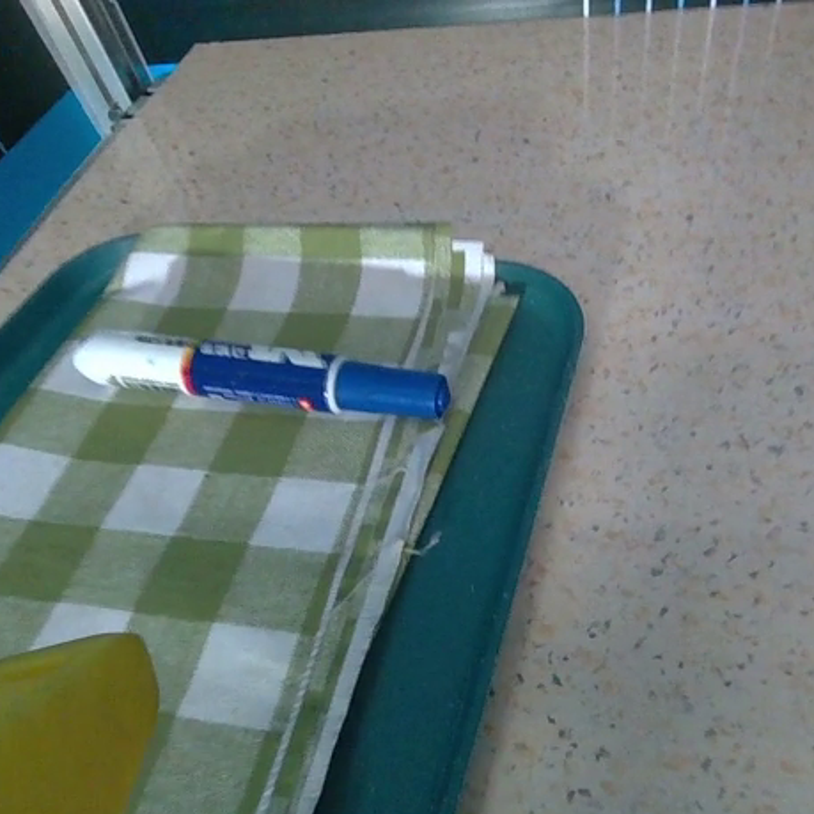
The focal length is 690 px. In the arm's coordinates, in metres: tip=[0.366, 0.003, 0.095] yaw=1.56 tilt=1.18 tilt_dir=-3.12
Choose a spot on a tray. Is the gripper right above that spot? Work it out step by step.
Tray: at (511, 481)
Going straight down, the gripper lands at: (525, 809)
Error right in the image ≈ -0.002 m
Error up in the image ≈ 0.086 m
Image right, in the arm's axes = (cos(yaw), sin(yaw)) = (cos(1.56), sin(1.56)) = (0.011, 1.000)
Image up, in the arm's axes = (-sin(yaw), cos(yaw)) = (-1.000, 0.011)
Move = error right × image right + error up × image up = -0.002 × (0.011, 1.000) + 0.086 × (-1.000, 0.011) = (-0.086, -0.001) m
Target = tip + move = (0.366, 0.003) + (-0.086, -0.001) = (0.280, 0.002) m
Length of the move = √((-0.086)² + (-0.001)²) = 0.086 m
Lined up (within 0.02 m)? 0.086 ≥ 0.02, so no
